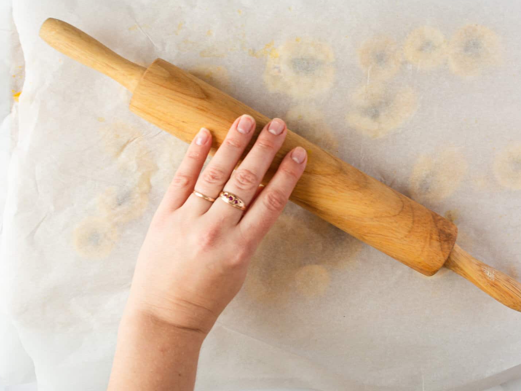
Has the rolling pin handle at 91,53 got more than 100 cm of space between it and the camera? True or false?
false
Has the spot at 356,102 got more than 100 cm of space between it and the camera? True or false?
false
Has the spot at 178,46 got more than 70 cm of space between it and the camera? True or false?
false
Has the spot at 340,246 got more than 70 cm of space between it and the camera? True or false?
false
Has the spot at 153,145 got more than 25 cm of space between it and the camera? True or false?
true
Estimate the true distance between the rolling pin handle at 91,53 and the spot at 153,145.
8.7 cm or so.
